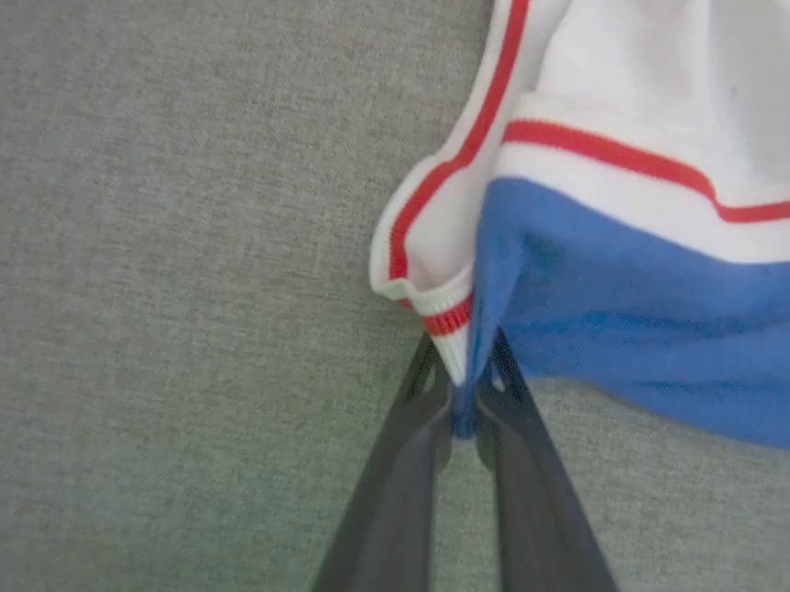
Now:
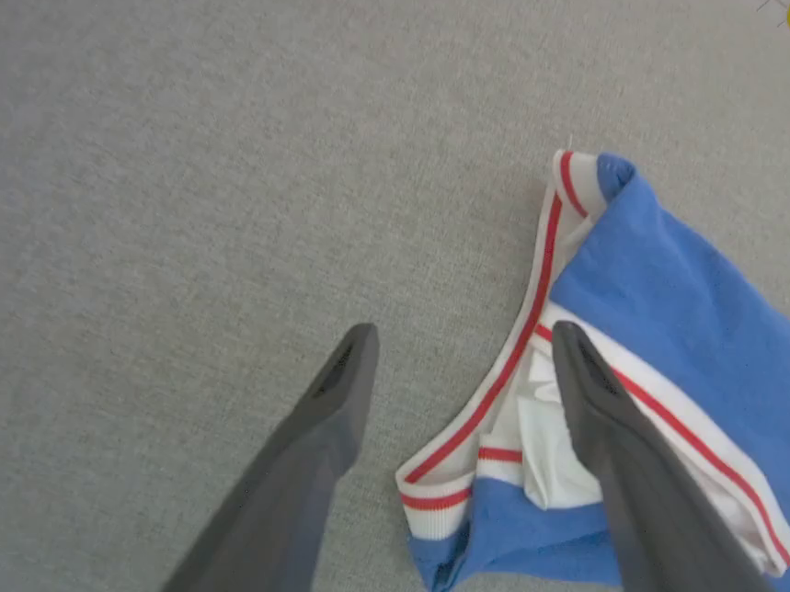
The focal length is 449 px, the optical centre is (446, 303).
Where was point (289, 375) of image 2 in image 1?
[136, 472]
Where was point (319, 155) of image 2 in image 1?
[103, 108]
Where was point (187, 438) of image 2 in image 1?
[27, 588]
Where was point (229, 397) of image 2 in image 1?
[62, 522]
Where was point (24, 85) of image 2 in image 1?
out of view
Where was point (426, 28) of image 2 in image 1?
out of view
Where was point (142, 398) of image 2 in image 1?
out of view
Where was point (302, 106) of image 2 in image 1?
[65, 38]
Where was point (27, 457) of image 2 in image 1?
out of view
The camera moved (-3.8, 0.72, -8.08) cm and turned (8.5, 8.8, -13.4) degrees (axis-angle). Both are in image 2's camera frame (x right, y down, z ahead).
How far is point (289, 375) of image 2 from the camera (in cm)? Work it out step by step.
In image 1: (136, 472)
Lens distortion: small
Without the rotation = (136, 472) rotated by (-8.5, -8.8, 13.4) degrees = (-53, 479)
Shift in x = -53 - 289 = -342 px
Pixels from centre = -53 - 446 = -499 px
Depth = (focal length * move right - pixels from centre * move ahead) / shift = (449 * (-3.8) - (-499) * (-8.08)) / (-342) = (-1706.2 - 4031.92) / (-342) = -5738.12 / (-342) = 16.8 cm
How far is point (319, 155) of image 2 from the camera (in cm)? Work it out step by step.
In image 1: (103, 108)
Lens distortion: too large to triangulate
Estimated depth ~ 18.4 cm
